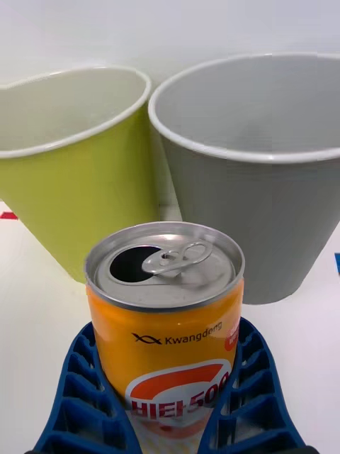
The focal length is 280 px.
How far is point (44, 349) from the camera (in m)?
0.346
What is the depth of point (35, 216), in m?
0.283
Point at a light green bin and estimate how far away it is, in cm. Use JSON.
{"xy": [70, 157], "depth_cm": 22.8}
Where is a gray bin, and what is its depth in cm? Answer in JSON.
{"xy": [262, 164], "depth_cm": 17.8}
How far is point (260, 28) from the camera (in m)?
0.294
